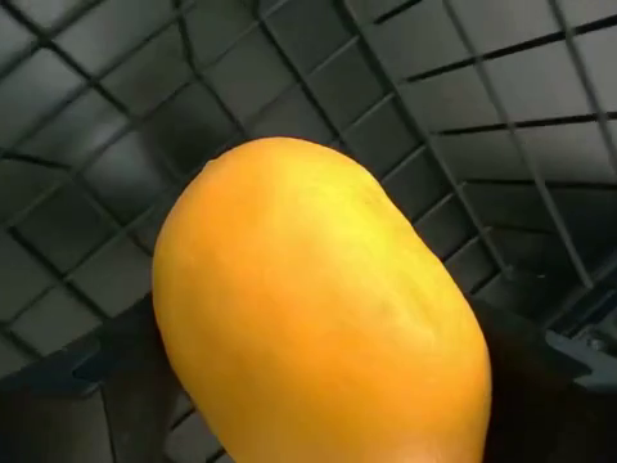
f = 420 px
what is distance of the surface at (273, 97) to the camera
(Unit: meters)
It's about 0.156 m away.

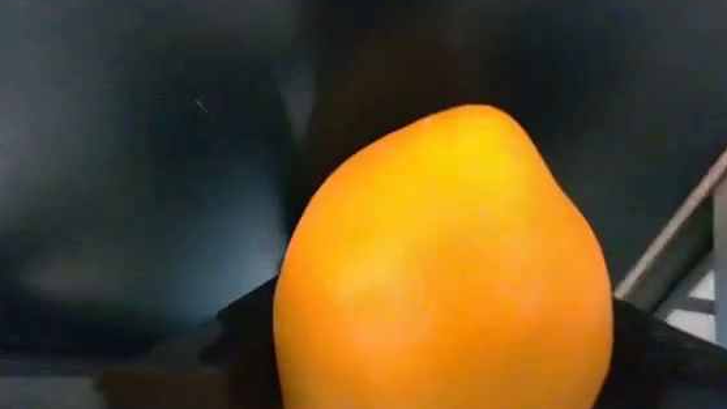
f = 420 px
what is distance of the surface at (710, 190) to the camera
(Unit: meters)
It's about 0.091 m away.

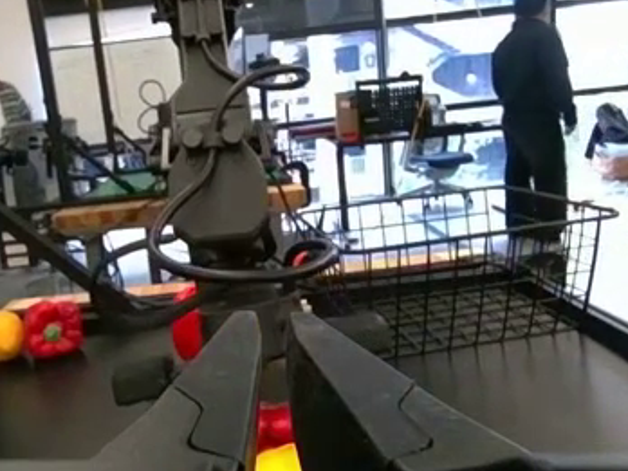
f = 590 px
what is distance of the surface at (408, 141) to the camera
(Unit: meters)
It's about 3.770 m away.

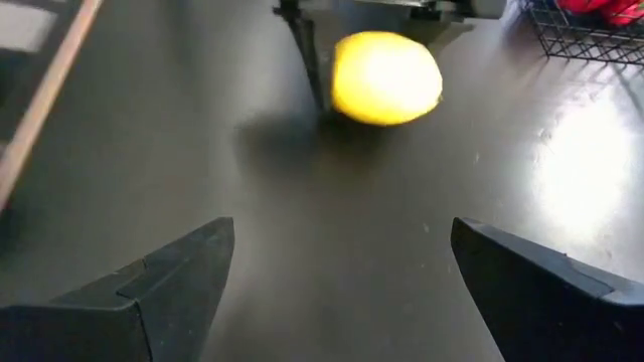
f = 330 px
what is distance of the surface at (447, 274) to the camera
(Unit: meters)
It's about 0.238 m away.

